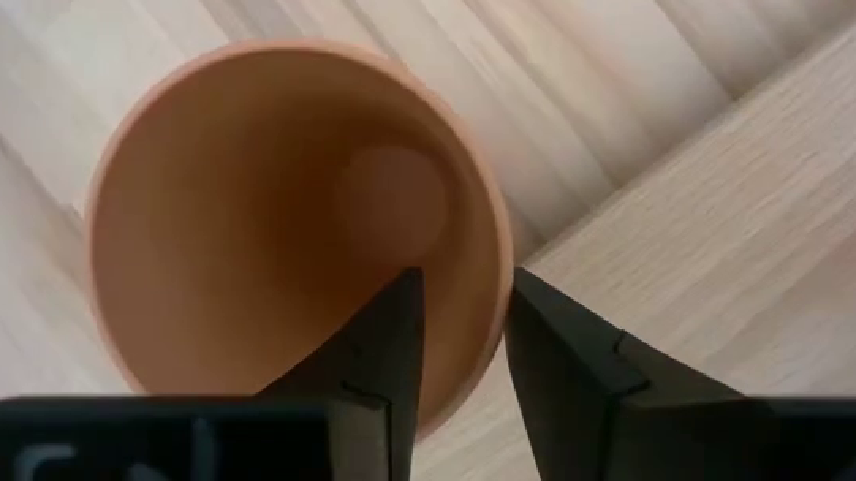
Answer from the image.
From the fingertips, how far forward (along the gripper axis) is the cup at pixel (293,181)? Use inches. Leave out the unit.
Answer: 2.3
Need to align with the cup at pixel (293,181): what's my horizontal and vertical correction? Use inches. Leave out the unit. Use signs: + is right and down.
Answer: [-2.0, -0.2]
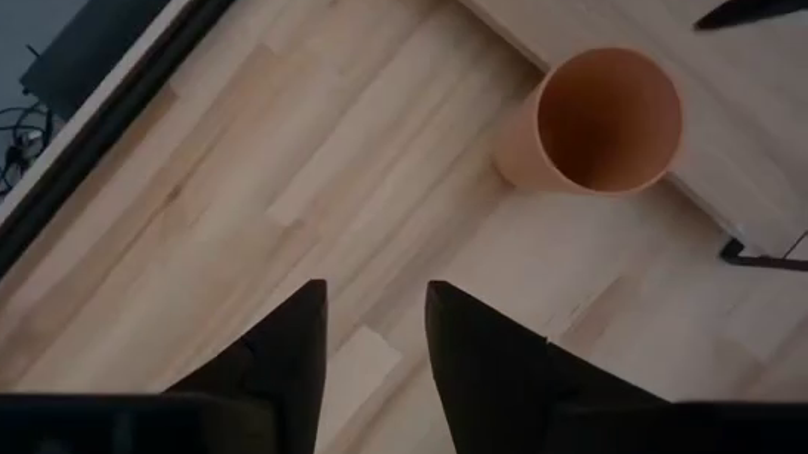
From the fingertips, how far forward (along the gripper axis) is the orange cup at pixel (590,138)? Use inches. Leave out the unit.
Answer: 10.0
